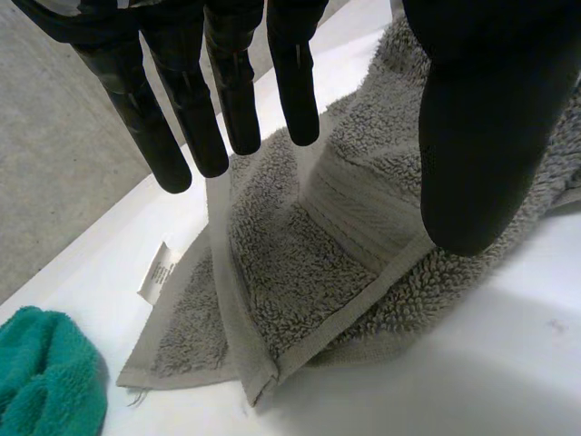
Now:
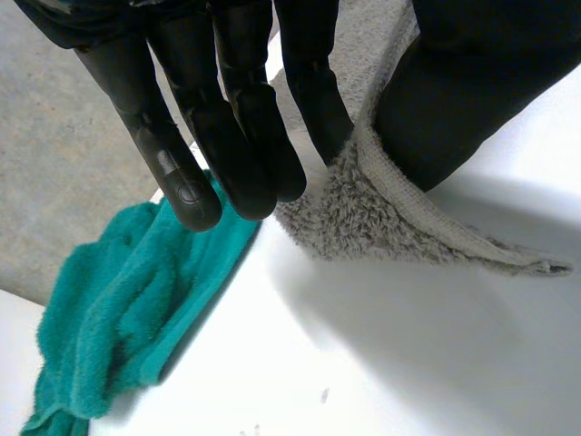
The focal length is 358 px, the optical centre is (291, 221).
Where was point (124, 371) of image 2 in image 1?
out of view
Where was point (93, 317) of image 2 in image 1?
out of view
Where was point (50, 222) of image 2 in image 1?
out of view
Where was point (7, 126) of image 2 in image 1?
out of view
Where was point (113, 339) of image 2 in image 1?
out of view
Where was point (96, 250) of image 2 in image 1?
out of view
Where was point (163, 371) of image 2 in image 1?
out of view
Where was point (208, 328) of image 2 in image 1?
out of view
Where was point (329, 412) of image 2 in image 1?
out of view
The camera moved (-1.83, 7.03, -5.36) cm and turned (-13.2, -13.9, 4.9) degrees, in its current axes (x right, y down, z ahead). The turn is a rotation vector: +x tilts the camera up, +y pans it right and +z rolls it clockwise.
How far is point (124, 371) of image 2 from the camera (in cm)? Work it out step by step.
Match in image 1: out of view, so can't triangulate
Depth ~ 23.3 cm
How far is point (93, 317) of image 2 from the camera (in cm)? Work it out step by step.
Match in image 1: out of view, so can't triangulate
Depth ~ 24.1 cm
